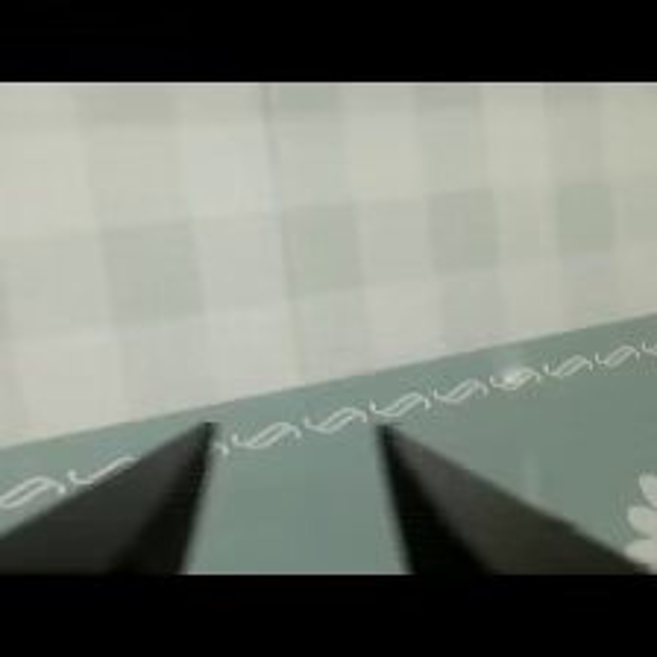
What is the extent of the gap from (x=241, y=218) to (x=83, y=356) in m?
0.090

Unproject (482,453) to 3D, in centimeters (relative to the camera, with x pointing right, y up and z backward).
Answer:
(9.0, -5.8, -36.1)

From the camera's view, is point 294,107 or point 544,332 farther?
point 544,332

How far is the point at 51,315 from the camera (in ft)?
0.924

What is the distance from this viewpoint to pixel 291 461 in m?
0.321

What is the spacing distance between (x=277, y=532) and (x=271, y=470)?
0.092ft

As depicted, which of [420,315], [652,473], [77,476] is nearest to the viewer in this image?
[77,476]

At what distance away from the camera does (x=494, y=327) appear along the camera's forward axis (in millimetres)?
363

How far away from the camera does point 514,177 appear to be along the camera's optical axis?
14.45 inches

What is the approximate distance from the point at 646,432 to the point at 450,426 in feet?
0.436

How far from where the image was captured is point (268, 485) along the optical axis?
1.039 feet

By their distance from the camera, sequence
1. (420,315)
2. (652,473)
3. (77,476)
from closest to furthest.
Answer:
(77,476)
(420,315)
(652,473)

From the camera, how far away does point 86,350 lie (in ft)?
0.942

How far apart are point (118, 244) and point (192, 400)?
0.237ft

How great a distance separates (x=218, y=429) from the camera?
0.308 meters

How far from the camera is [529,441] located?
372mm

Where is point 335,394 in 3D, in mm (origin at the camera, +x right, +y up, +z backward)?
(14, -26, -330)

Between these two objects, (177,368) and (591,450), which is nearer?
(177,368)

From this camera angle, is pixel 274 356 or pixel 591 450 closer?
pixel 274 356

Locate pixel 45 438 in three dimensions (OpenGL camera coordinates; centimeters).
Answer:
(-10.4, -3.9, -28.1)

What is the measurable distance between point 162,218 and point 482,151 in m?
0.168

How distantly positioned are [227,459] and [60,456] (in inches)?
2.75

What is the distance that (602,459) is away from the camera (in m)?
0.391
